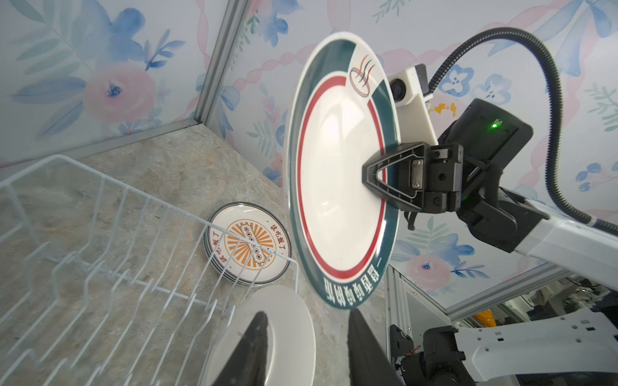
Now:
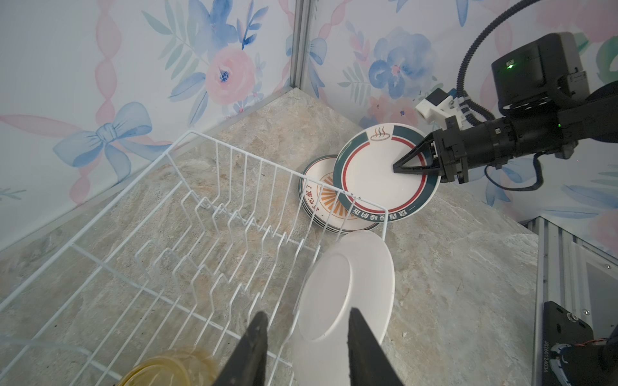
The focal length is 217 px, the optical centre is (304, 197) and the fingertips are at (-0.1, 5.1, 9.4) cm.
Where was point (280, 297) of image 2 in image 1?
[179, 375]
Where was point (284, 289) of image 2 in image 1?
[184, 363]
